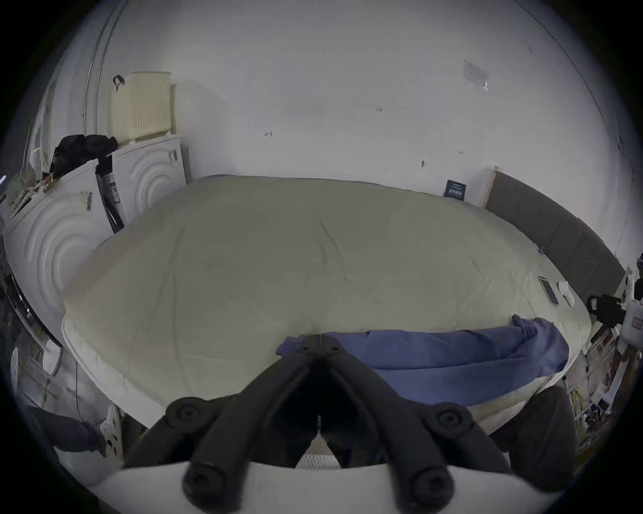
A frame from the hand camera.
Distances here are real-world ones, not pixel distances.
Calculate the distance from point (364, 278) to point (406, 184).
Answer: about 100.3cm
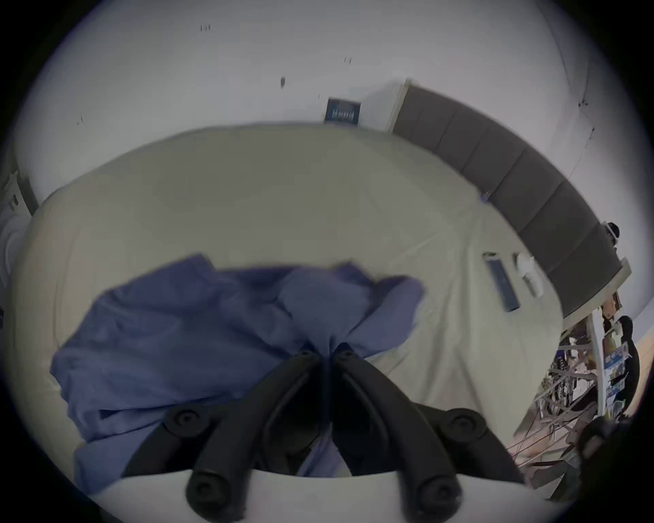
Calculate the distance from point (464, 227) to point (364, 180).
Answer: about 25.5cm
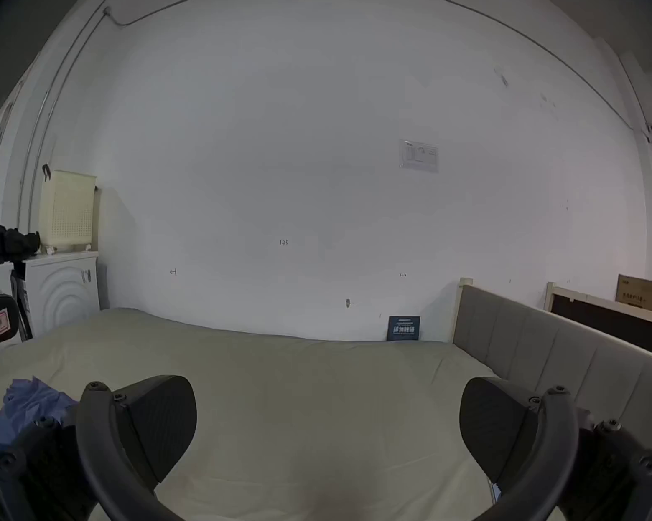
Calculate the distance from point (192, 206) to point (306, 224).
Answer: about 64.1cm
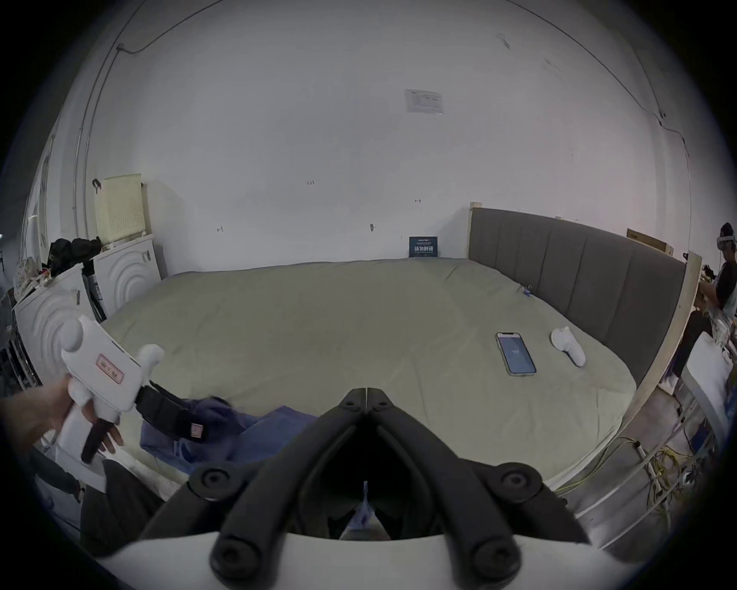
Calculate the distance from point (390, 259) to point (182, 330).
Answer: about 104.0cm
